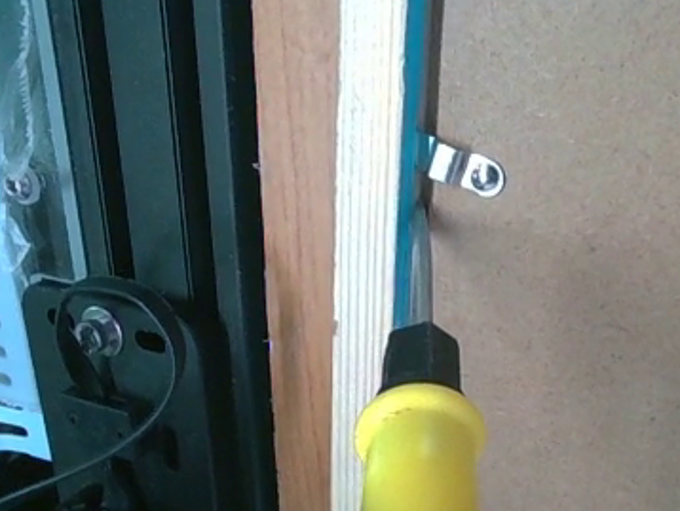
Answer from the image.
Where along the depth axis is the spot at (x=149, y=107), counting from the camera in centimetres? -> 20.1
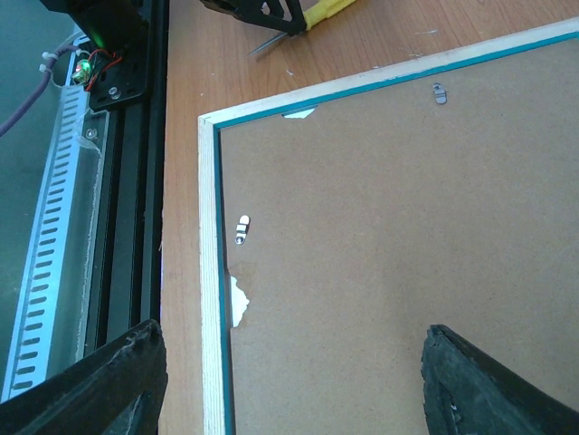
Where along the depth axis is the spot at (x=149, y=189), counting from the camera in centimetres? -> 32.9
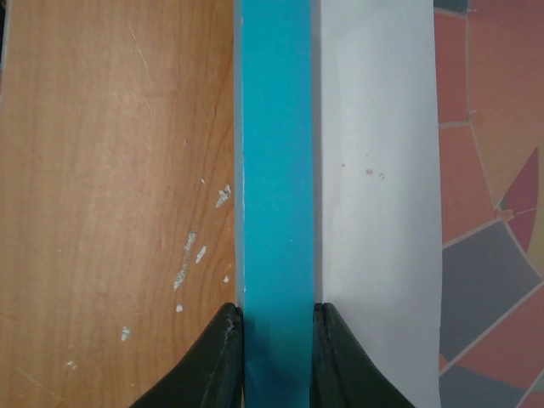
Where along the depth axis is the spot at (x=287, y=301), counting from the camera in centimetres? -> 8.8
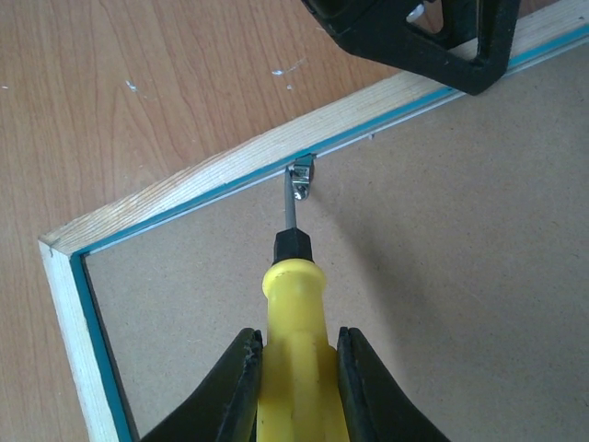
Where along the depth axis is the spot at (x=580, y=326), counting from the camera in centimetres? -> 13.9
